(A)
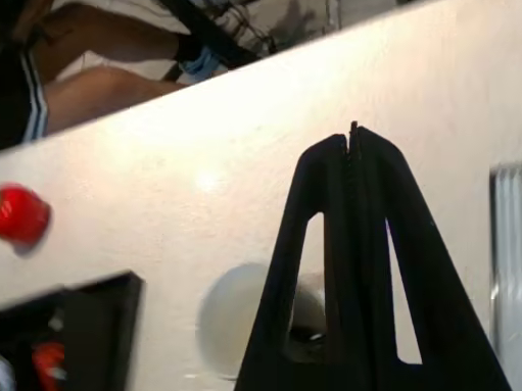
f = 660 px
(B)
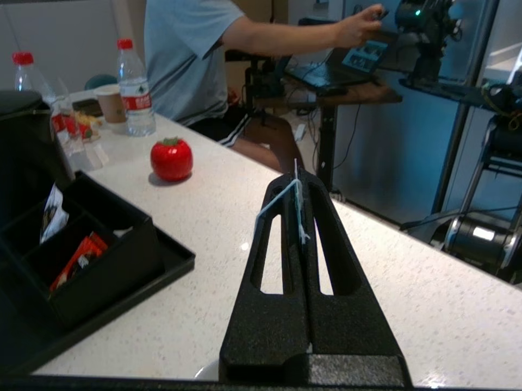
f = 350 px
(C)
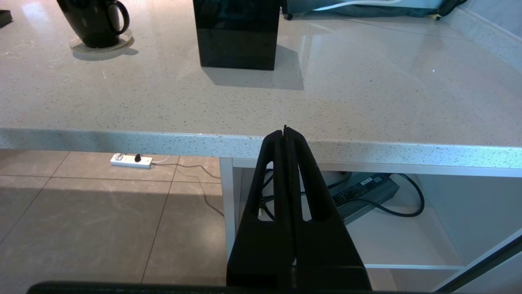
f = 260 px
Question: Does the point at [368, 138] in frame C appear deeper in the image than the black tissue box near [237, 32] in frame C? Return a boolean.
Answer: false

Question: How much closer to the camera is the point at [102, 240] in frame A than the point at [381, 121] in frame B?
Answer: 840 mm

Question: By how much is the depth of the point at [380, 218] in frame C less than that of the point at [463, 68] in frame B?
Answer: 572 mm

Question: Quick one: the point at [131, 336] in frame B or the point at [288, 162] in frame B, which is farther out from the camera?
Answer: the point at [288, 162] in frame B

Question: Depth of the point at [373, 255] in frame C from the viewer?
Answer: 677 mm

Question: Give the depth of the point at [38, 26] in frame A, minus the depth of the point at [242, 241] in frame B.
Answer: 1081 mm

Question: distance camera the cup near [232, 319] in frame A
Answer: 499 mm

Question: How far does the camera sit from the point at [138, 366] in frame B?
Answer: 334 mm

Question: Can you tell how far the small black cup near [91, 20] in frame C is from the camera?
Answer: 454 mm

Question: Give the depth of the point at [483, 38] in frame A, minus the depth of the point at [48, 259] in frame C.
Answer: -472 mm

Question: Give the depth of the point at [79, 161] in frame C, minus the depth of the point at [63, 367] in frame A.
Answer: 746 mm

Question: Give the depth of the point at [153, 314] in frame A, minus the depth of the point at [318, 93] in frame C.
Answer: 282 mm

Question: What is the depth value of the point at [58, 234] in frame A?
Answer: 872 mm

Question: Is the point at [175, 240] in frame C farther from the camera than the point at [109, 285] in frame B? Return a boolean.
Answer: true

